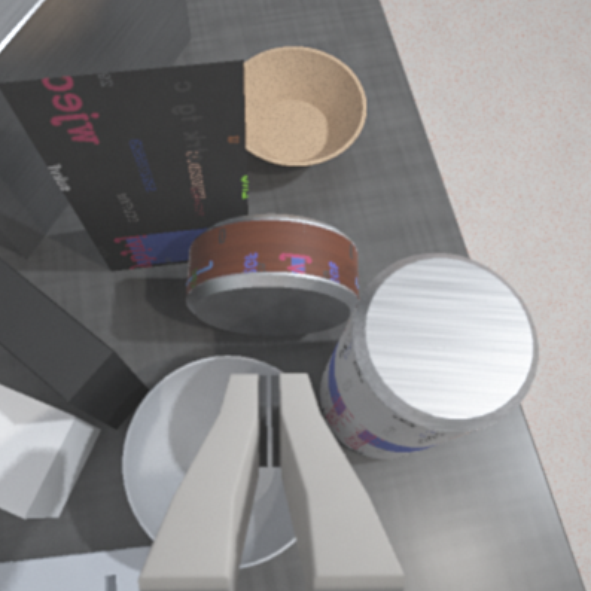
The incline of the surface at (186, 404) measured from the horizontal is 56°.
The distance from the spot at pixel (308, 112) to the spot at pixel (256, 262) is 6.3 inches.
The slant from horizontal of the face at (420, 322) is 0°.
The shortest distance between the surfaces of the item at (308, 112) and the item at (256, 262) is 2.2 inches.
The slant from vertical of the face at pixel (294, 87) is 36°.
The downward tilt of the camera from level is 70°.
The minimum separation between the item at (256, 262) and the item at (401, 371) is 0.2 inches.
